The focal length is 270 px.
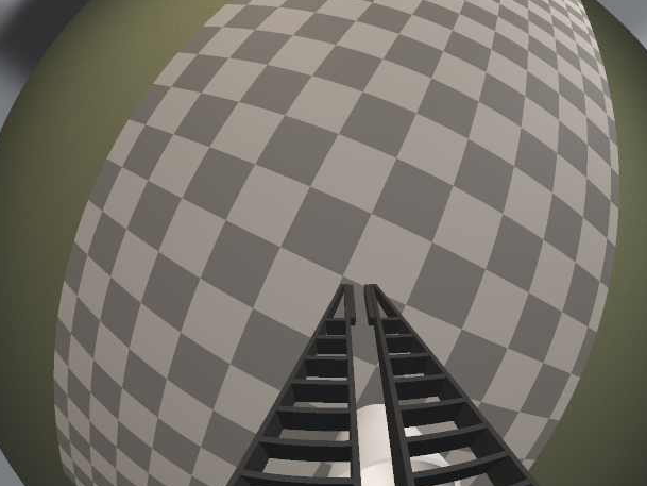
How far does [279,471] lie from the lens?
0.17 metres

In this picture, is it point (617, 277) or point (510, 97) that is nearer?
point (510, 97)

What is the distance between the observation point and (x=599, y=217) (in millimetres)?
172

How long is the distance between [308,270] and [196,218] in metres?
0.10

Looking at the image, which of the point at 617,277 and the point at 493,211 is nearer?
the point at 493,211

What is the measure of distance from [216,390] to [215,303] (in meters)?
0.07

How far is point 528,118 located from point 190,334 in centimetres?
36.6

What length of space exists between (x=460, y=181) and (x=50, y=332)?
1856mm

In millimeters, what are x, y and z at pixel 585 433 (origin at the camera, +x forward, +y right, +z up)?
(604, 1283, -946)

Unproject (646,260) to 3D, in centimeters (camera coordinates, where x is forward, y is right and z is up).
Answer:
(68.1, 178.2, -7.4)

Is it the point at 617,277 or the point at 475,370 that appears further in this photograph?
the point at 617,277

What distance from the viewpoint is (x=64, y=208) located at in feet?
3.13

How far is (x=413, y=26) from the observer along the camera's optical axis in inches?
8.40

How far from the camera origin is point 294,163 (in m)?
0.20

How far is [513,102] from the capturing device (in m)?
0.19

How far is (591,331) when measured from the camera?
6.23 inches

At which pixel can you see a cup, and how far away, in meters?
(382, 479), 0.135 meters

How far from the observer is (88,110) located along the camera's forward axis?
1.03 m
